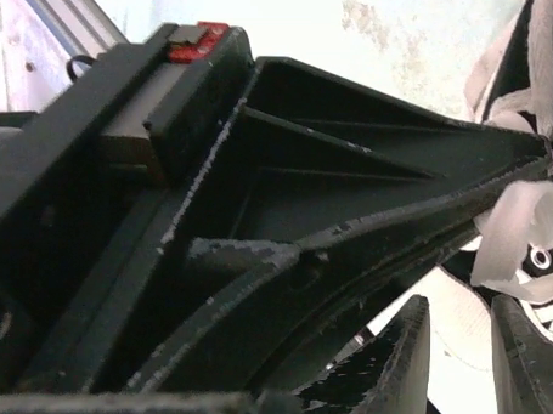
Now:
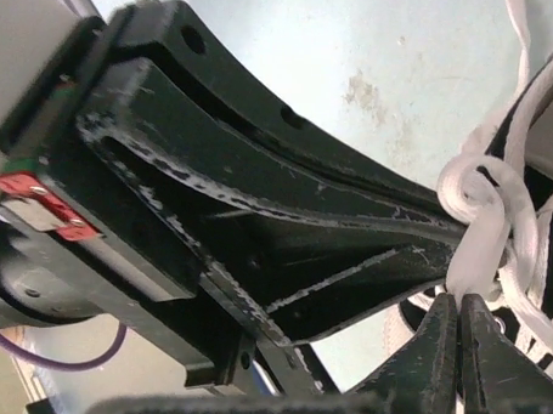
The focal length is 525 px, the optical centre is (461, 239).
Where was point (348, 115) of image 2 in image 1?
[347, 44]
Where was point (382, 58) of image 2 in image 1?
out of view
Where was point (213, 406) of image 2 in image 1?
on the gripper
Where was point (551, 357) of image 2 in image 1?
out of view
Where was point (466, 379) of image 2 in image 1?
on the gripper
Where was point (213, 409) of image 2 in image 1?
on the gripper
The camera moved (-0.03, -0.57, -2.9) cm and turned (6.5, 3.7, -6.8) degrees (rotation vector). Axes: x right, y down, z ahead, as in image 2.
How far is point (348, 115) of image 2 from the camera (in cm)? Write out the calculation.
Match in image 1: (347, 44)
Lens distortion: small
With the camera's turn undone = (347, 44) rotated by (-6.5, -3.7, 6.8) degrees = (336, 93)
Shift in y = 93 − 115 = -22 px
Pixels from centre = 93 − 239 = -146 px
Depth = (focal length × move down − pixels from centre × move ahead) ÷ shift = (525 × (-0.57) − (-146) × (-2.9)) ÷ (-22) = (-299.25 − 423.4) ÷ (-22) = -722.65 ÷ (-22) = 32.8 cm
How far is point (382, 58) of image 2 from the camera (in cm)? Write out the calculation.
Match in image 1: out of view, so can't triangulate
Estimated depth ≈ 29.8 cm
